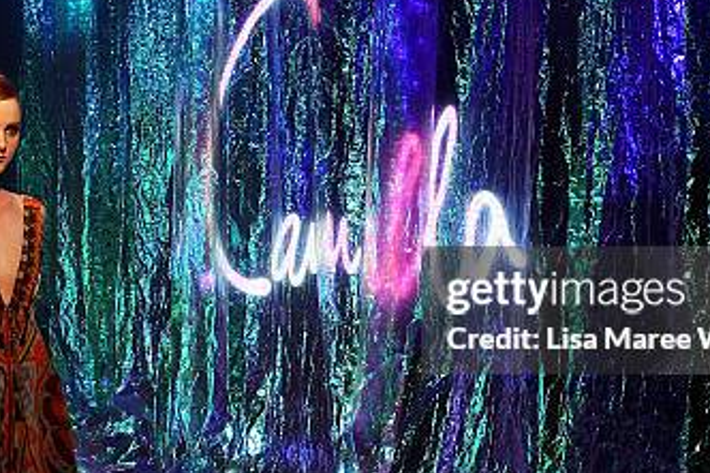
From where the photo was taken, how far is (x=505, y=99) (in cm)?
351

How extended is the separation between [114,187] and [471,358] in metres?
2.97

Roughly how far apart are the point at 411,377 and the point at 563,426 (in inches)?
20.8

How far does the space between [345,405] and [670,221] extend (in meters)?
1.26

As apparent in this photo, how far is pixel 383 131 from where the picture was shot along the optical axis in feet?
12.8

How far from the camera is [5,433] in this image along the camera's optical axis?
239cm

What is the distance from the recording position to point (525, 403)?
136 inches

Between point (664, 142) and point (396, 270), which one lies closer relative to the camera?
point (664, 142)

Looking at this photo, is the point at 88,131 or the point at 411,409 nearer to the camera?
the point at 411,409

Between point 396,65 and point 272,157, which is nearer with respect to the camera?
point 396,65

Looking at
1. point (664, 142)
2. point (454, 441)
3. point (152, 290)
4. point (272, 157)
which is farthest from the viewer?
point (152, 290)

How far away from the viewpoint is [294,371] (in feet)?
15.1

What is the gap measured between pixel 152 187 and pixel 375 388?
2221 millimetres

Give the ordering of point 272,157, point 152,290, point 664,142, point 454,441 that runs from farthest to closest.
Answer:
1. point 152,290
2. point 272,157
3. point 454,441
4. point 664,142

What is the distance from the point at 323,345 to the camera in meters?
4.31

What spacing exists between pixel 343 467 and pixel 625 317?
1.06 meters

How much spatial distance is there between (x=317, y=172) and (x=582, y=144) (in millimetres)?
1252

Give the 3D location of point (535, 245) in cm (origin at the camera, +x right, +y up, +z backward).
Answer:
(43, -2, -342)

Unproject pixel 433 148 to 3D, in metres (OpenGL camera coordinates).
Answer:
(0.20, 0.23, -3.75)

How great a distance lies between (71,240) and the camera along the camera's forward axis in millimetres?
6545

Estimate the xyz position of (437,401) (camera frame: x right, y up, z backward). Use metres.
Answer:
(0.21, -0.42, -3.74)

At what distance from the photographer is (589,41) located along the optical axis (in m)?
3.28

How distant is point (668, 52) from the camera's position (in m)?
3.10
